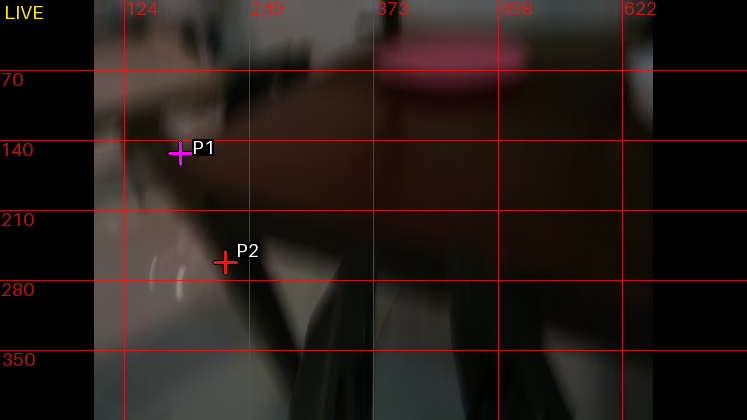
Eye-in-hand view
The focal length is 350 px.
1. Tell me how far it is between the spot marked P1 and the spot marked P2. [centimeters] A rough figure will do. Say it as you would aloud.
thirteen centimetres
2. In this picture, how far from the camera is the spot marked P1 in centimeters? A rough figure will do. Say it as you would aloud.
thirty-four centimetres
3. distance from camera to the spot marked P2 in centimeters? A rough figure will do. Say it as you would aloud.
thirty-nine centimetres
